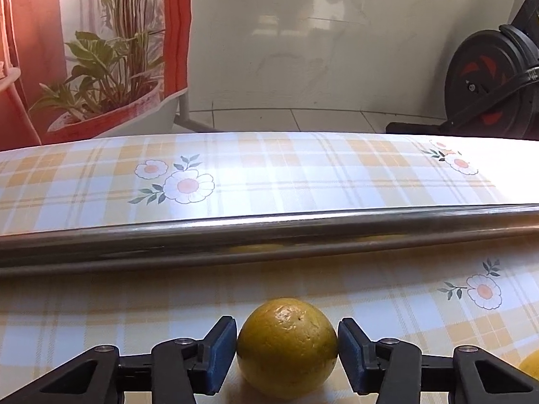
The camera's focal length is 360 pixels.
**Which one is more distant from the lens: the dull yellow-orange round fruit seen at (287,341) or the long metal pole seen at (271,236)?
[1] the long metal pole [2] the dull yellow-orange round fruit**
[1] the long metal pole

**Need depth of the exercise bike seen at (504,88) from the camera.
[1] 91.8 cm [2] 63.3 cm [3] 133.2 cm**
[1] 91.8 cm

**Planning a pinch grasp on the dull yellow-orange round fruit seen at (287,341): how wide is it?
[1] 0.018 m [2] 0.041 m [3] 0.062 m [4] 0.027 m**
[2] 0.041 m

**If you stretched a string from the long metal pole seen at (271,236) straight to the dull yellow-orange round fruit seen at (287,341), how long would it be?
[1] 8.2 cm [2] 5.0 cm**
[1] 8.2 cm

